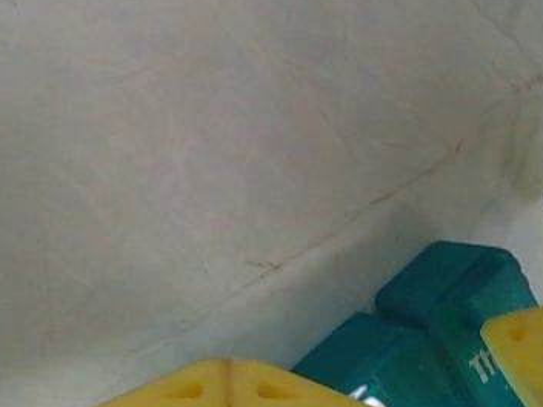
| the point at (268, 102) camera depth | 137 millimetres |
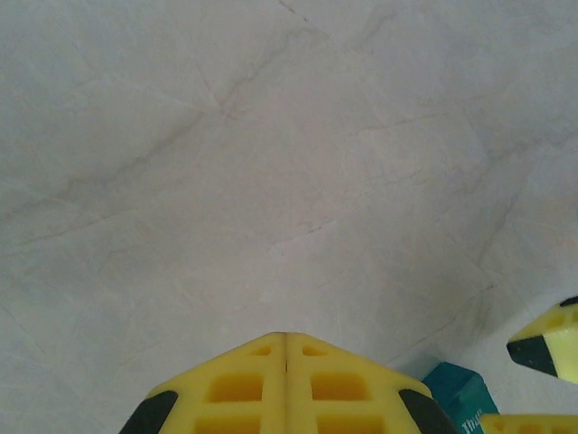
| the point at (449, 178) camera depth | 212 millimetres |
